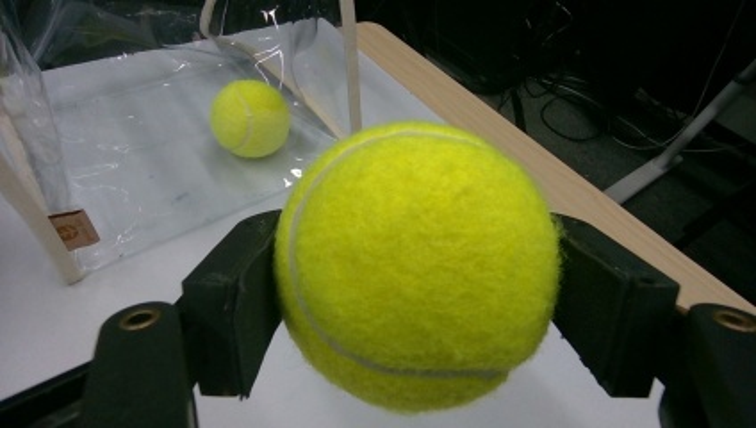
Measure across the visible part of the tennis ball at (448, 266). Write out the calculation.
Physical size ≈ 5.8 cm
Edges: (275, 266), (558, 266)
Size in pixels = 558 − 275 = 283 px
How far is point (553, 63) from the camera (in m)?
1.742
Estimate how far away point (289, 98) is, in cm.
41.5
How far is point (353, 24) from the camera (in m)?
0.290
